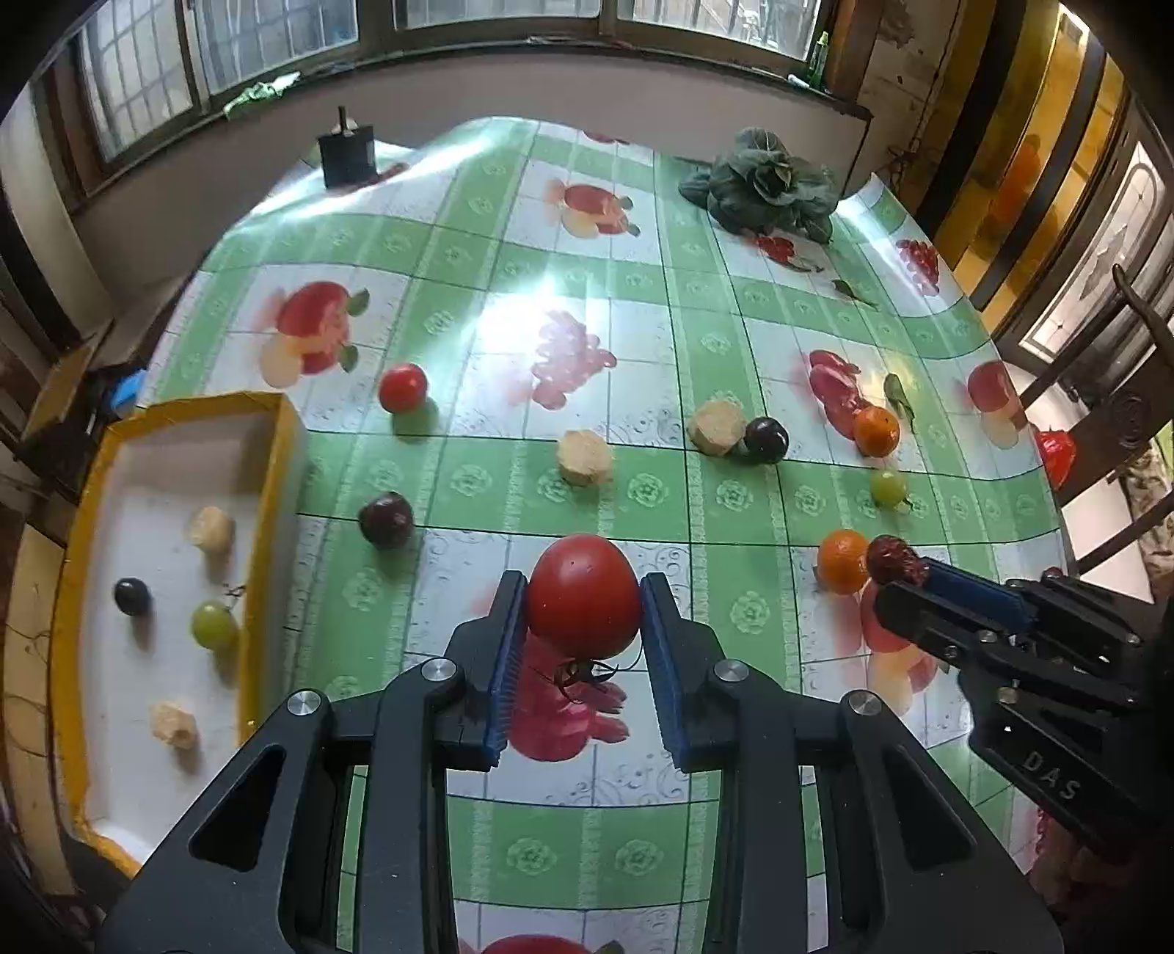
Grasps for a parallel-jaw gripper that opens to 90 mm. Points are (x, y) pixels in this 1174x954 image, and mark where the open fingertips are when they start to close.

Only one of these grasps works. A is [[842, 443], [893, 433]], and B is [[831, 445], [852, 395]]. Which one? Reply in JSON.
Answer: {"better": "A", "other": "slips"}

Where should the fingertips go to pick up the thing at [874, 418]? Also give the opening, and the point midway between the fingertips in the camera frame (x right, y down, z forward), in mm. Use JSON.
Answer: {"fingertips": [[827, 403], [908, 476]], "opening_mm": 81, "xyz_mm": [203, -29, 273]}

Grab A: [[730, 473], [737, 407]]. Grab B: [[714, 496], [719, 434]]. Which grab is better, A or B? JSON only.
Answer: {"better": "A", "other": "finger_hits_object"}

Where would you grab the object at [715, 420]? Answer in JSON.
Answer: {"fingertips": [[668, 420], [797, 454]]}

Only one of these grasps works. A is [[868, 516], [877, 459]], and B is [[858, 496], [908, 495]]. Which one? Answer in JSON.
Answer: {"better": "B", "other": "blocked"}

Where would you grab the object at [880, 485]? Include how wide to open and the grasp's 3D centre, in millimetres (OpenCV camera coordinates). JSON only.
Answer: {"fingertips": [[863, 464], [904, 522]], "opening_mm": 50, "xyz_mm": [203, 9, 255]}

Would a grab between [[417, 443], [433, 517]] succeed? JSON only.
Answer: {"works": false, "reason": "misses"}

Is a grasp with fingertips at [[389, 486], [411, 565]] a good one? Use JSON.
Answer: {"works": true}

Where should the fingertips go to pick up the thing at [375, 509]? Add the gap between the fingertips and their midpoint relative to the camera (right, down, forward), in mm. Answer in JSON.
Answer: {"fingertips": [[346, 570], [434, 479]], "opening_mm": 70, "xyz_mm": [-102, 24, 225]}

